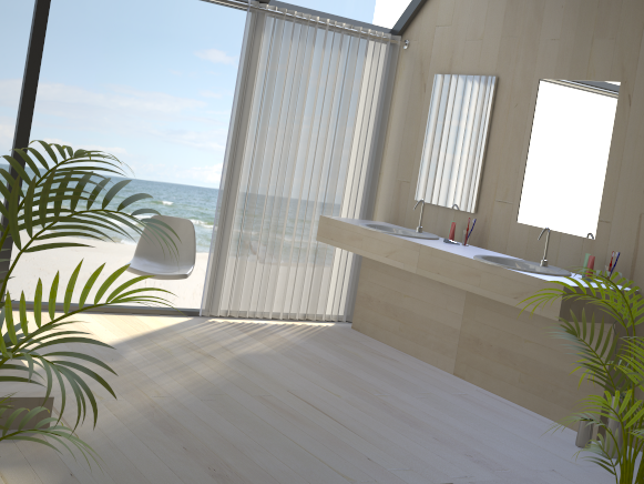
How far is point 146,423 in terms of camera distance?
423 cm

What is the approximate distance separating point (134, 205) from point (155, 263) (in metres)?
10.7

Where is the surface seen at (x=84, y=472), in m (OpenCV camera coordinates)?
(-0.82, 0.80, 3.59)

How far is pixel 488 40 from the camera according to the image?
6.15 meters

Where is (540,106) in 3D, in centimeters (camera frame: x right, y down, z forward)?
(129, -80, 569)

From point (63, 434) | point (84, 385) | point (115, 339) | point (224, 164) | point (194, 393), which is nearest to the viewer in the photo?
point (84, 385)

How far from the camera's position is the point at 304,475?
12.6 ft

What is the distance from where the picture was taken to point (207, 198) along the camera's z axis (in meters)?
16.8

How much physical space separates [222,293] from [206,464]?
278 centimetres

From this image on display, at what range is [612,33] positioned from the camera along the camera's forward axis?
5.22 meters

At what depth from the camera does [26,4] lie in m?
15.5

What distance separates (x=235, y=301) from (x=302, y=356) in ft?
3.04

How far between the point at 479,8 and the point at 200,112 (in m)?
10.8

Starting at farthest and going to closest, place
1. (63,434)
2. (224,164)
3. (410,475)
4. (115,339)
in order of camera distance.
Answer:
1. (224,164)
2. (115,339)
3. (410,475)
4. (63,434)

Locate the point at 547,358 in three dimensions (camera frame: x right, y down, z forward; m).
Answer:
(1.22, 0.63, 5.30)

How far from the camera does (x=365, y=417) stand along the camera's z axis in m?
4.78

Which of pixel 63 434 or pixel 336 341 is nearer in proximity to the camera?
pixel 63 434

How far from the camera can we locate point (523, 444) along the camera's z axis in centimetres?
470

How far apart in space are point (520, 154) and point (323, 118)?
1551mm

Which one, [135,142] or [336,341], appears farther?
[135,142]

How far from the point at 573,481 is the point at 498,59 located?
2.83 m

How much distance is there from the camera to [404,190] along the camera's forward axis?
6.83 meters

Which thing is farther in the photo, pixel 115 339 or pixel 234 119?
pixel 234 119
